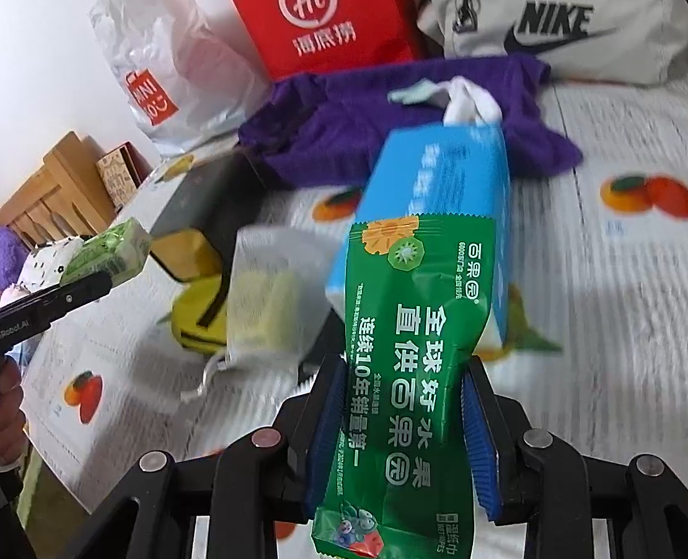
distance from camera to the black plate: no black plate visible
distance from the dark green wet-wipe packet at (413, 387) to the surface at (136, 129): 39.4 in
